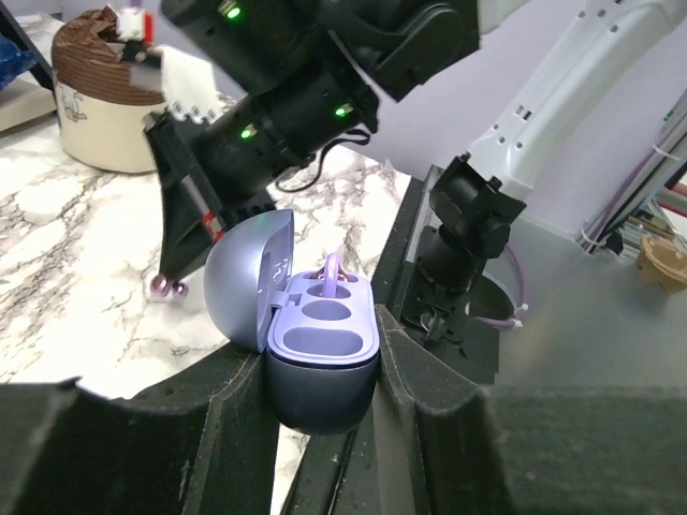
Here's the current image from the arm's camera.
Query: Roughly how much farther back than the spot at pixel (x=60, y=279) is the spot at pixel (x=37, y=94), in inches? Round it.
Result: Approximately 5 in
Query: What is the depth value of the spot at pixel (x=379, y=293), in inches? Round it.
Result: Approximately 18 in
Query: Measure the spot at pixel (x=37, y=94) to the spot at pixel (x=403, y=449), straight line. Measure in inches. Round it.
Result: Approximately 23 in
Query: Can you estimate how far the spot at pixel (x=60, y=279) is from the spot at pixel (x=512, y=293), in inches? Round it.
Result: Approximately 20 in
